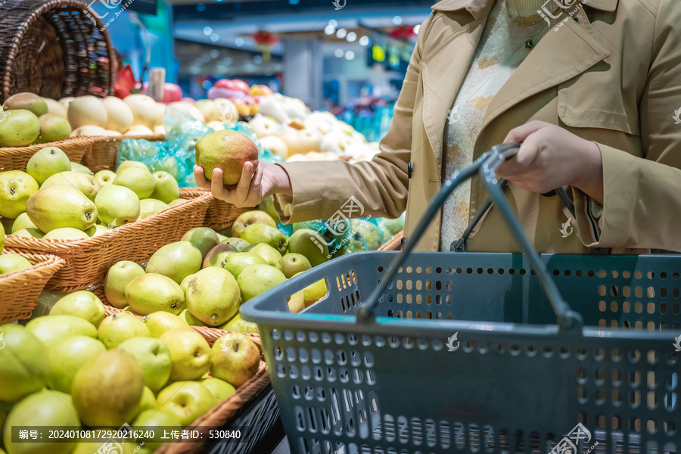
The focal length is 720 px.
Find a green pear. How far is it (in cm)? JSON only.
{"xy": [108, 389], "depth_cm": 74.0}
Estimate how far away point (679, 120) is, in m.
0.918
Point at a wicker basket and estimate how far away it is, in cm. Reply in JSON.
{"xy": [114, 244], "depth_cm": 113.1}
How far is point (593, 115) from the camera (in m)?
0.945
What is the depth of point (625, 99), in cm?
95.4
